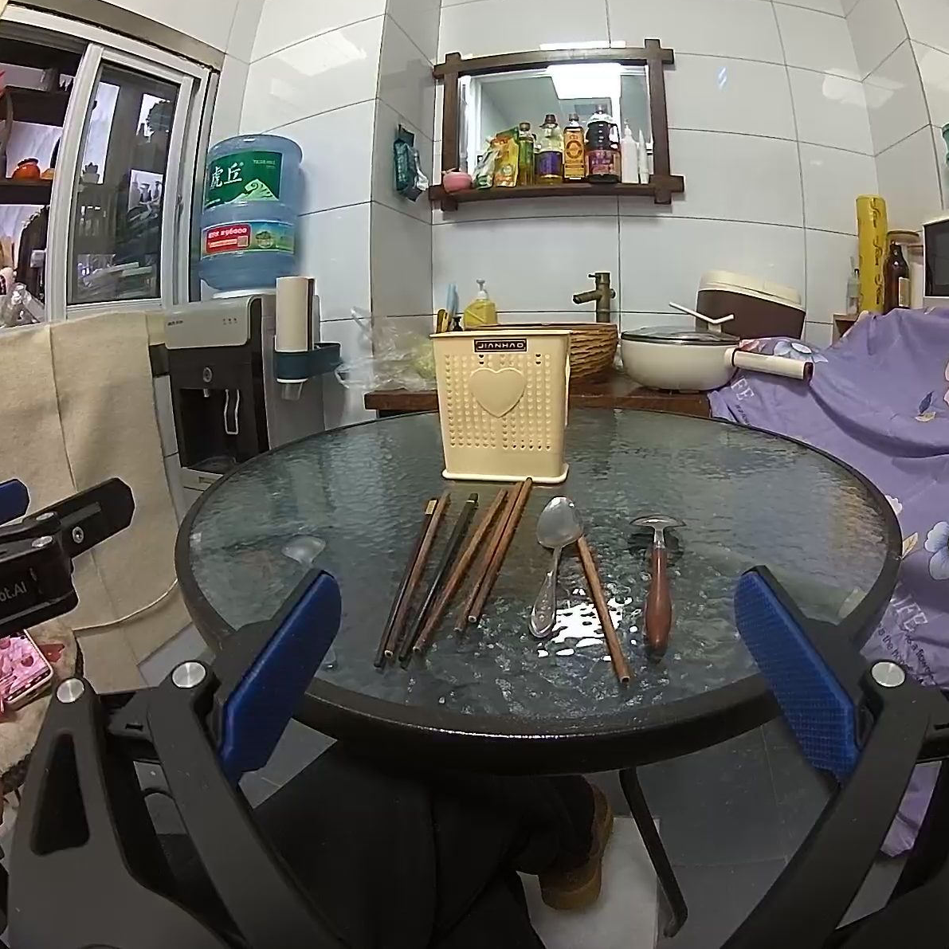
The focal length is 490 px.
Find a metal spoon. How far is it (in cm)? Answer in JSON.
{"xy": [558, 526], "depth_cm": 37.1}
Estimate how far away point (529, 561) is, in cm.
35.1
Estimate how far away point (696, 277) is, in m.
1.38
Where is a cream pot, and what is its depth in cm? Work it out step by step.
Position in the image: (660, 357)
Edge pixels: (714, 389), (717, 332)
Apparent span = √((717 − 714)² + (389 − 332)²) = 57 px
True span ≈ 12.4 cm
Distance = focal length × true span / apparent span = 490 × 12.4 / 57 = 106.6 cm
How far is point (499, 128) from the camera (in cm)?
137.8
